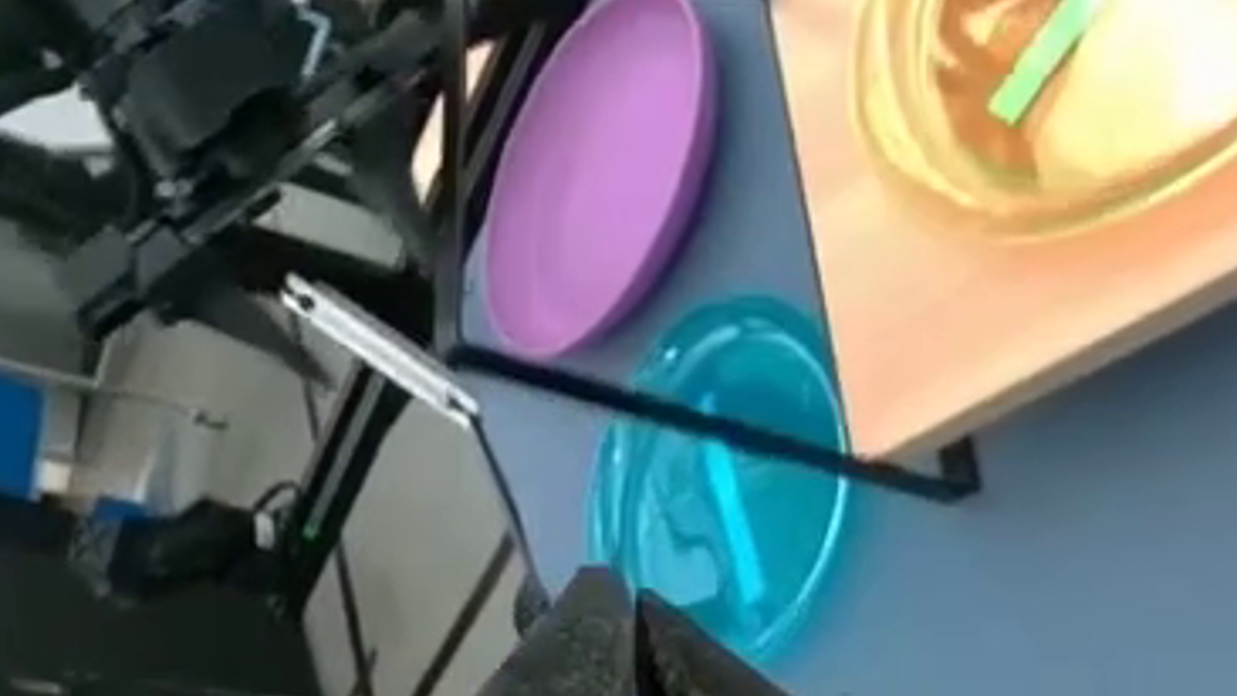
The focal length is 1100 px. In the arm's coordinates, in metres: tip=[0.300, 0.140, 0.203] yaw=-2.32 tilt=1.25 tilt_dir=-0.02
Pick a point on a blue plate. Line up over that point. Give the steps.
Blue plate: pixel (721, 525)
Spot straight below the gripper: right of the picture
Offset right in the picture ≈ -0.234 m
Offset up in the picture ≈ 0.110 m
Picture right, in the arm's axes = (cos(yaw), sin(yaw)) = (cos(-2.32), sin(-2.32)) = (-0.681, -0.732)
Picture up, in the arm's axes = (-sin(yaw), cos(yaw)) = (0.732, -0.681)
Move = offset right × picture right + offset up × picture up = -0.234 × (-0.681, -0.732) + 0.110 × (0.732, -0.681) = (0.240, 0.096) m
Target = tip + move = (0.300, 0.140) + (0.240, 0.096) = (0.540, 0.236) m
Length of the move = √(0.240² + 0.096²) = 0.258 m
Lined up to begin with (within 0.02 m)? 0.258 ≥ 0.02, so no
